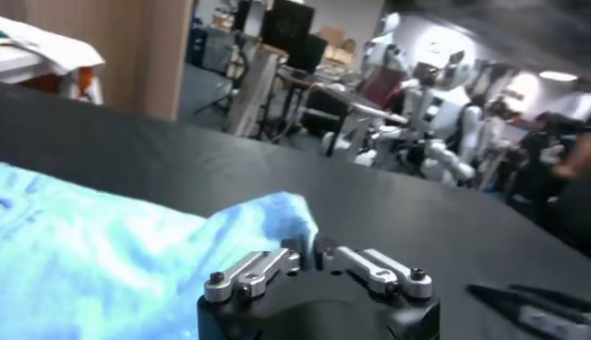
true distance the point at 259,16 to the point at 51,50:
2.36 m
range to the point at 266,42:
2.13 m
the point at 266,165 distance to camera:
0.52 m
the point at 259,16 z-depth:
2.81 m
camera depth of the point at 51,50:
0.76 m
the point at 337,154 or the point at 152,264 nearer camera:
the point at 152,264
